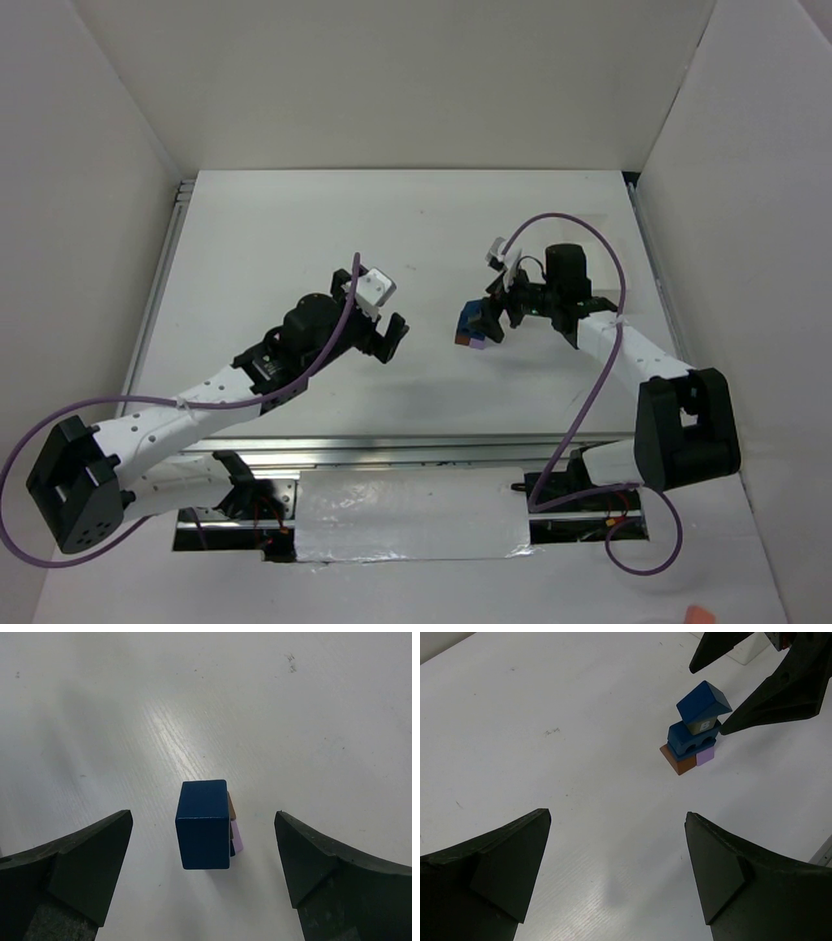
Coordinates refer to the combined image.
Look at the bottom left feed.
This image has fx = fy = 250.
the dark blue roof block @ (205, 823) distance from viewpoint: 14 centimeters
